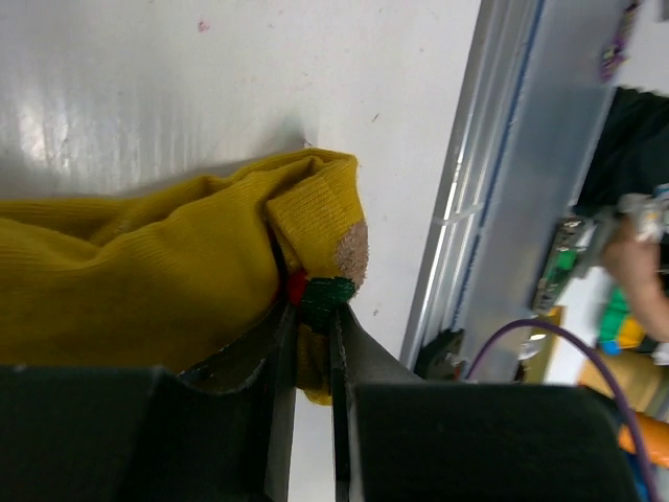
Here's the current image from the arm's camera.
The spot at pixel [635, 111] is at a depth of 35.5 inches.
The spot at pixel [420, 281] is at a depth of 10.3 inches.
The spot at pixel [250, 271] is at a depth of 4.4 inches.
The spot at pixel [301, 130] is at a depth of 5.2 inches.
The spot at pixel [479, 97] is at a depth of 9.1 inches.
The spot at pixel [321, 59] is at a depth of 5.0 inches.
